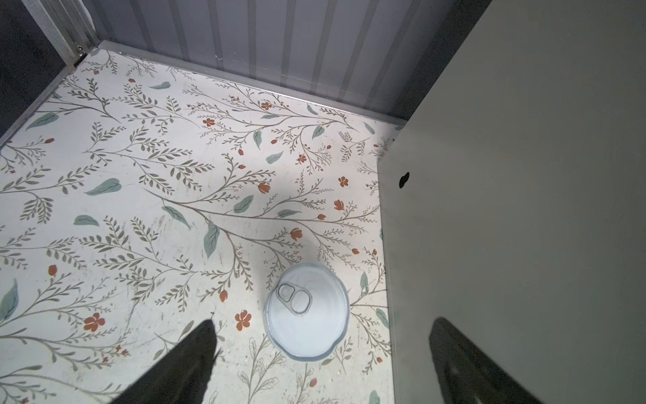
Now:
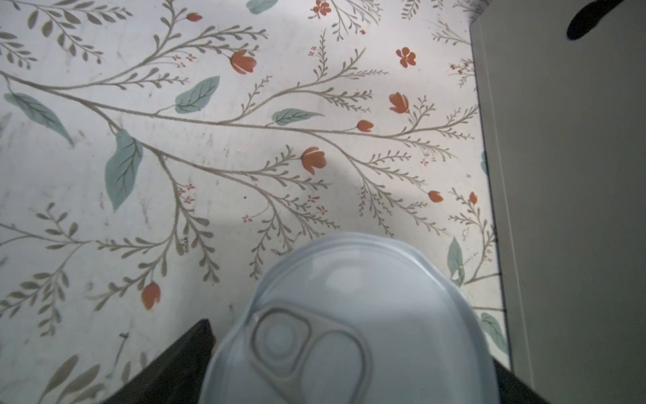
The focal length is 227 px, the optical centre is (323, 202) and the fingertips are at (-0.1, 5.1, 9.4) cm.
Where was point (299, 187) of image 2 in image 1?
[289, 246]
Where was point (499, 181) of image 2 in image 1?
[386, 244]
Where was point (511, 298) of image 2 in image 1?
[391, 301]
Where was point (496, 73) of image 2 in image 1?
[384, 191]
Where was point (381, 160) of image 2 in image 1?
[329, 233]
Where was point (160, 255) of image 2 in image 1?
[227, 278]
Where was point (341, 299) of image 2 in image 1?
[303, 281]
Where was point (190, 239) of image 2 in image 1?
[240, 271]
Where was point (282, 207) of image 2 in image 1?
[281, 256]
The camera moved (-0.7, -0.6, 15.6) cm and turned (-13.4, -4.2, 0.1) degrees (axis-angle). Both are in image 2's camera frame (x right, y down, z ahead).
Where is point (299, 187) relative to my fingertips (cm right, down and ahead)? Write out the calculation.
Match in image 1: (289, 246)
Lens distortion: small
Without the rotation = (289, 246) rotated by (13.4, 4.2, -0.1) degrees = (306, 192)
Shift in x = 306 - 299 = 7 px, too small to triangulate
Depth ≈ 13.0 cm
Right of the camera = (x - centre x) × depth / focal length = (299 - 323) × 13.0 / 227 = -1.4 cm
Down from the camera = (y - centre y) × depth / focal length = (187 - 202) × 13.0 / 227 = -0.9 cm
From the fingertips = (right, down, depth) - fingertips = (-1.4, -0.9, 13.0) - (-0.1, 5.1, 9.4) = (-1.3, -6.0, 3.6) cm
Would closing now pinch that exact spot? no
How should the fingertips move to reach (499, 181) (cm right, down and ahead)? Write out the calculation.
Match in image 1: (386, 244)
Lens distortion: small
Without the rotation = (386, 244) rotated by (13.4, 4.2, -0.1) degrees = (403, 191)
Shift in x = 403 - 499 = -96 px
Pixels from centre = 403 - 323 = 80 px
Depth = (focal length × move right - pixels from centre × move ahead) / shift = (227 × (-0.7) - 80 × 15.6) / (-96) = (-158.9 - 1248) / (-96) = -1406.9 / (-96) = 14.7 cm
Right of the camera = (x - centre x) × depth / focal length = (499 - 323) × 14.7 / 227 = 11.4 cm
Down from the camera = (y - centre y) × depth / focal length = (181 - 202) × 14.7 / 227 = -1.4 cm
From the fingertips = (right, down, depth) - fingertips = (11.4, -1.4, 14.7) - (-0.1, 5.1, 9.4) = (11.5, -6.5, 5.3) cm
Would closing now pinch that exact spot? no
